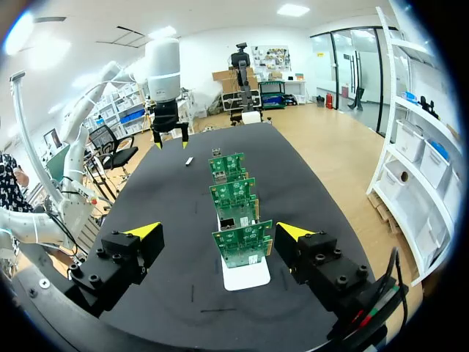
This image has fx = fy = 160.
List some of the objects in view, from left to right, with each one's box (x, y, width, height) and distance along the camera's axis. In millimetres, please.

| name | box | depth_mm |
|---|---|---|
| black office chair | [89, 125, 50, 59] | 1604 |
| green circuit board | [209, 153, 39, 31] | 287 |
| green circuit board | [210, 178, 46, 33] | 226 |
| green circuit board | [213, 220, 60, 48] | 177 |
| cardboard box | [213, 67, 41, 14] | 3176 |
| cardboard box | [221, 76, 37, 17] | 3285 |
| small white object | [221, 257, 49, 34] | 221 |
| small white object | [242, 111, 19, 13] | 2429 |
| white pegboard | [251, 45, 40, 28] | 3227 |
| red fire extinguisher | [325, 93, 8, 16] | 3168 |

